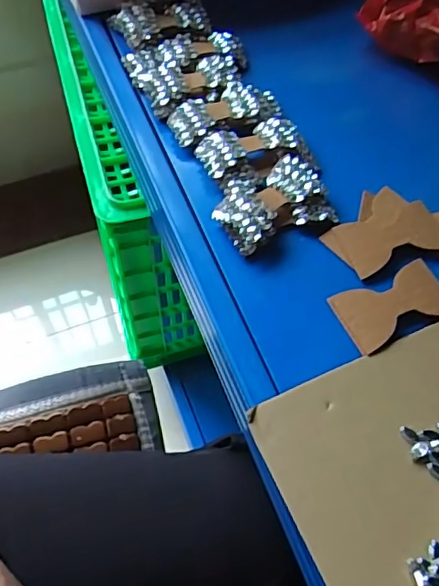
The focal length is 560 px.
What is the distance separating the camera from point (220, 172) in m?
0.446

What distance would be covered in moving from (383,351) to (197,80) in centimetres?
29.6

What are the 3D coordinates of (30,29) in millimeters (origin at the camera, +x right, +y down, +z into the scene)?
(-350, -489, 1002)

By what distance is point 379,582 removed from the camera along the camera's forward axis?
1.017ft

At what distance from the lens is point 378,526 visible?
32.5cm

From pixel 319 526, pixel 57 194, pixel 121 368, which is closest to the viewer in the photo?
pixel 319 526

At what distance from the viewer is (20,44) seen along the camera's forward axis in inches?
40.49

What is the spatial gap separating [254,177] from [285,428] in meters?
0.203

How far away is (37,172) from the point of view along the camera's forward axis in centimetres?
130.4

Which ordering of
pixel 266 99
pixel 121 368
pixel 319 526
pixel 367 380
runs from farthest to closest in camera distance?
pixel 121 368, pixel 266 99, pixel 367 380, pixel 319 526

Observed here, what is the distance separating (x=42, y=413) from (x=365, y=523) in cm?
29.5

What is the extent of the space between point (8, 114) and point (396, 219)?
99.8 centimetres

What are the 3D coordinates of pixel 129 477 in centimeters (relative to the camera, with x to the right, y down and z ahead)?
(-6.9, 14.0, 43.8)

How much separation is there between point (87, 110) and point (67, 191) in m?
0.646

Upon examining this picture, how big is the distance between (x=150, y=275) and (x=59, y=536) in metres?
0.368

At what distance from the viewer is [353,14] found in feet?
1.819

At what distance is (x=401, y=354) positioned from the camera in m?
0.374

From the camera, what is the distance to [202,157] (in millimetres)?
459

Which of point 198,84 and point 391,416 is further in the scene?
point 198,84

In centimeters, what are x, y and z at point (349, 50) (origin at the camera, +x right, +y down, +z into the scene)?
(13.3, -24.7, 54.5)

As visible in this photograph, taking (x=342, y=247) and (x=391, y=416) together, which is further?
(x=342, y=247)

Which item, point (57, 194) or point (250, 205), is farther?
point (57, 194)

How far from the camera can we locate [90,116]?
2.211 ft
